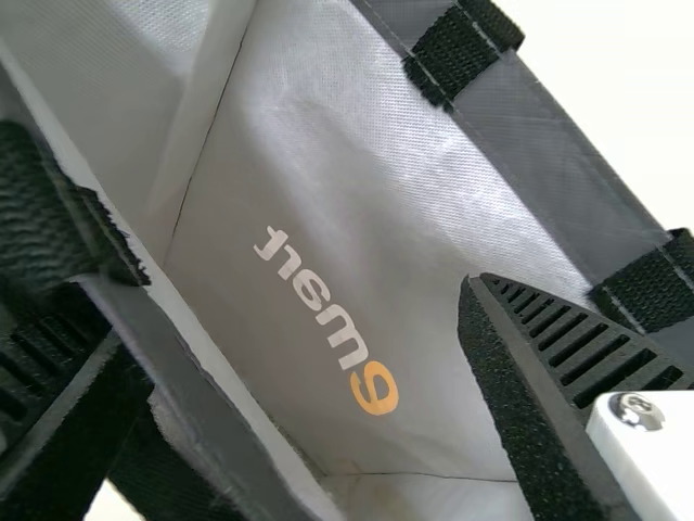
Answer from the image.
[request] Not the pixel distance, the real one: how far is pixel (86, 386) from pixel (607, 491)? Tell me briefly.
[reply] I get 8.3 cm.
[request] Please identify which of pixel (529, 312) and pixel (659, 396) is nearest the camera. Tell me briefly.
[reply] Pixel (659, 396) is the nearer one.
[request] depth of pixel (86, 386)
Tell me briefly.
[reply] Roughly 7.3 cm.
[request] What's the distance from my viewpoint to pixel (487, 312)? Tell me briefly.
[reply] I'd estimate 9.8 cm.
[request] Estimate how far from the lens pixel (566, 372) is. Tell me briefly.
[reply] The camera is 7.6 cm from pixel (566, 372).
[request] How far off is pixel (607, 491) from whoever took this picture? Tell me briefly.
[reply] Its depth is about 5.7 cm.
[request] depth of pixel (642, 391)
Tell me briefly.
[reply] Close to 7.1 cm.
